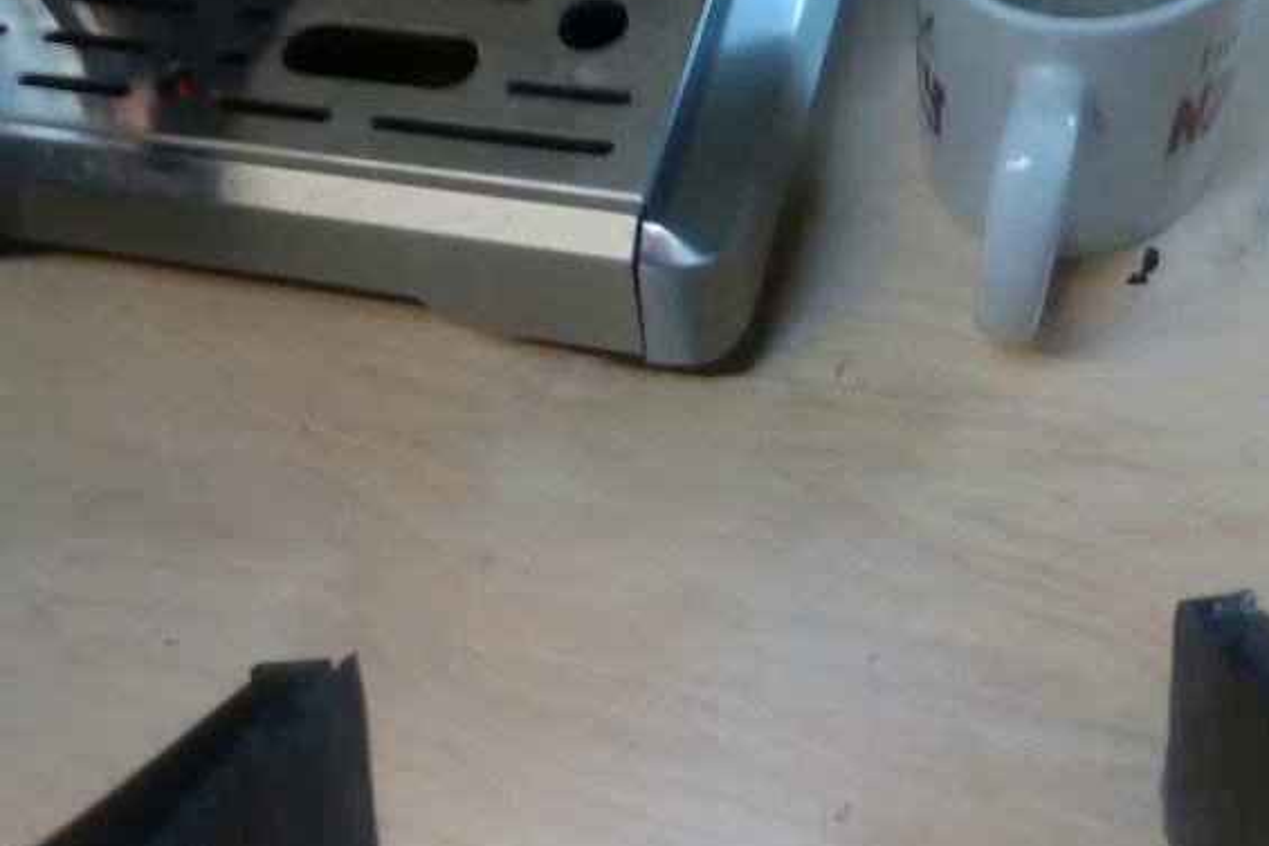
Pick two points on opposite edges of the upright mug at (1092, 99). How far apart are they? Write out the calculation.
Real span ≈ 7.6 cm
Opposite edges: (919, 99), (1227, 99)
Apparent span = 1227 - 919 = 308 px
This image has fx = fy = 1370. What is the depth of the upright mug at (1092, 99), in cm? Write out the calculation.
Depth = focal length · real span / apparent span = 1370 · 7.6 / 308 = 33.8 cm
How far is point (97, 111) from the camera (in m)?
0.38
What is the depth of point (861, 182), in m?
0.41
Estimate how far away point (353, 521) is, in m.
0.38
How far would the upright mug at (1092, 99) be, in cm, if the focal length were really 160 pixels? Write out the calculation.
Depth = focal length · real span / apparent span = 160 · 7.6 / 308 = 3.9 cm
